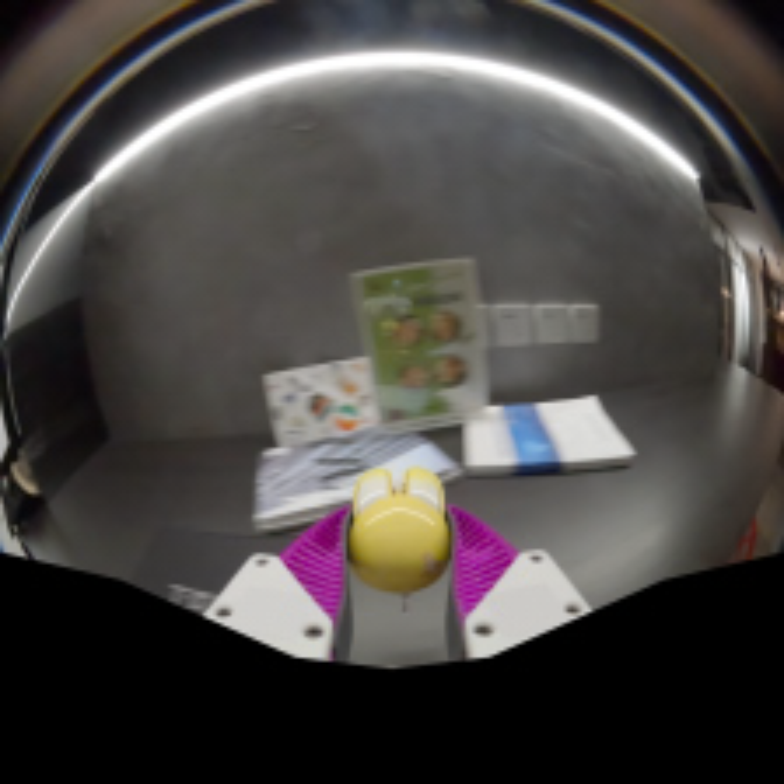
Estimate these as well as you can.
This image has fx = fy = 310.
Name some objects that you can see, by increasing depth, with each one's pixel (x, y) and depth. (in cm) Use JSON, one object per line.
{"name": "white paper stack", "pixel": [302, 484], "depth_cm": 45.3}
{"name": "white paper stack", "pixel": [572, 435], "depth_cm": 47.6}
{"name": "green picture book", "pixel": [421, 334], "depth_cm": 54.4}
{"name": "white wall socket", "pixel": [484, 313], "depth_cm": 60.8}
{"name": "white patterned card", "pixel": [327, 400], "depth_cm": 61.2}
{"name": "white wall socket", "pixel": [582, 316], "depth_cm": 61.6}
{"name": "white wall socket", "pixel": [551, 320], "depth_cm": 61.7}
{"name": "white wall socket", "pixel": [512, 323], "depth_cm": 61.7}

